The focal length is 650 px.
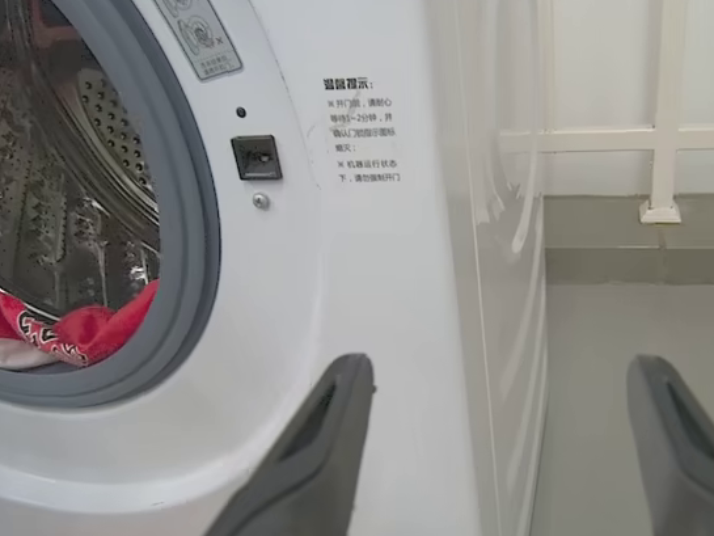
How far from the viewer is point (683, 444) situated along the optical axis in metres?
0.08

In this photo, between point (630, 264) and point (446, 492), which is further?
point (630, 264)

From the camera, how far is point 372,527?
0.39 metres

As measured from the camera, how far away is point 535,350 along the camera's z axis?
632 mm

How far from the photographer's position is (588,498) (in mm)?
640

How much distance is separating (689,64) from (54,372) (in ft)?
3.37

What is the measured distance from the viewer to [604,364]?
33.23 inches

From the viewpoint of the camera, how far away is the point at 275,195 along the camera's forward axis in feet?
1.08

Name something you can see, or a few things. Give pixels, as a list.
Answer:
- machine (491, 374)

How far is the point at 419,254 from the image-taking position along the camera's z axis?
0.30 metres

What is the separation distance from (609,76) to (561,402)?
1.982ft

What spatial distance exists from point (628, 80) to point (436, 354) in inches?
36.75

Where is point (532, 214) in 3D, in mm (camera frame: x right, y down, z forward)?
(161, -51, 589)

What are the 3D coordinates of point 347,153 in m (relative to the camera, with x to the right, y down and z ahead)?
(-0.003, -0.048, 0.286)

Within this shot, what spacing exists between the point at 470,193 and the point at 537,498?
0.45 metres

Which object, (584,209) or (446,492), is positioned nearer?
(446,492)

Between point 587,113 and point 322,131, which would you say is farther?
point 587,113

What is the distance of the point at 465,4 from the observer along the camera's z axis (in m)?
0.30
